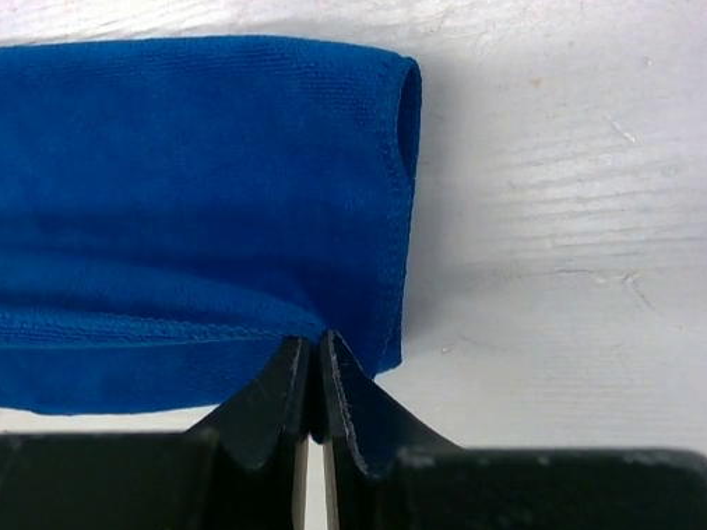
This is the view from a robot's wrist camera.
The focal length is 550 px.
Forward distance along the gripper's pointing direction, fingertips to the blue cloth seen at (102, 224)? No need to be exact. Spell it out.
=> two inches
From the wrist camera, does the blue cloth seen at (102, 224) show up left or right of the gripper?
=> left
